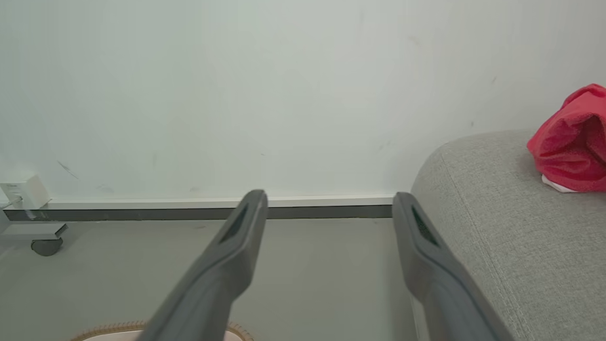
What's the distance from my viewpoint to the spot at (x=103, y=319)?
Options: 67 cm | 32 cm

67 cm

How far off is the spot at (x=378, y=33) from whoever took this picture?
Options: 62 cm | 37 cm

62 cm

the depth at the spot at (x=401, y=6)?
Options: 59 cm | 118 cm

59 cm

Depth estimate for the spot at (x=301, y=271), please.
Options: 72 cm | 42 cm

72 cm

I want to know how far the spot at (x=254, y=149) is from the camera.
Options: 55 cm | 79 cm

79 cm

